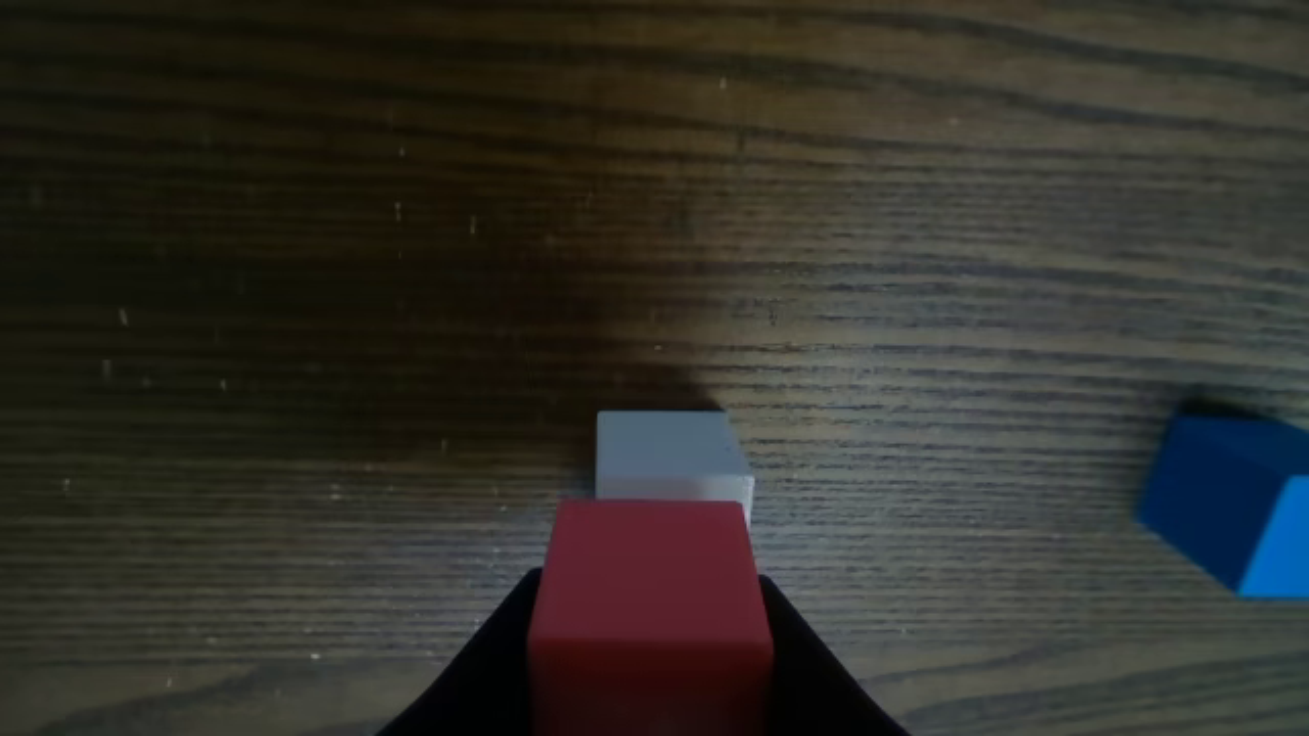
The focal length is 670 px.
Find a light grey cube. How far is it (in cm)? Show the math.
Position in the image: (667, 461)
Edge pixels: (595, 458), (748, 467)
Size in the image = √((748 − 595)² + (467 − 458)²) = 153 px
True size ≈ 2.5 cm
Distance from the camera = focal length × true size ÷ size in the image = 670 × 2.5 ÷ 153 = 10.9 cm
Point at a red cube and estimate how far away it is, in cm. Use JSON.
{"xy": [649, 563], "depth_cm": 8.3}
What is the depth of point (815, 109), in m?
0.114
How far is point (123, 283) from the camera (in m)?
0.117
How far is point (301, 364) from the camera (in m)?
0.124
